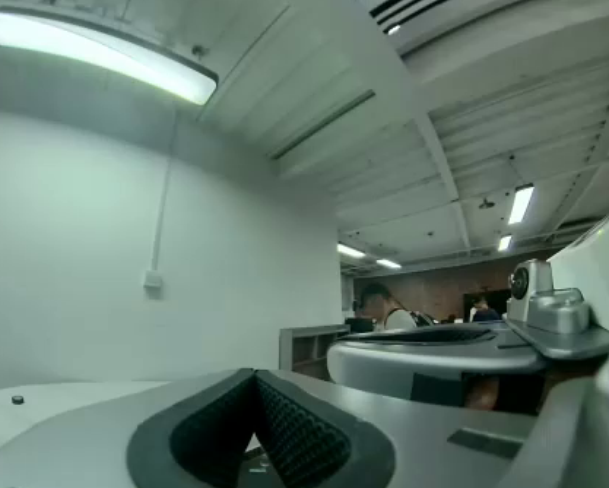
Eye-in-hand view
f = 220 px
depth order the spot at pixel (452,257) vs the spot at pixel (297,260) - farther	The spot at pixel (452,257).
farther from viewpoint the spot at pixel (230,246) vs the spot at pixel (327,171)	The spot at pixel (327,171).
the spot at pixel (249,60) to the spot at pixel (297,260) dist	1.6m.
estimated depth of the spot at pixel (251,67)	1.2m.
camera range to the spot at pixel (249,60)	1.1m.
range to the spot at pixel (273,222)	1.9m.
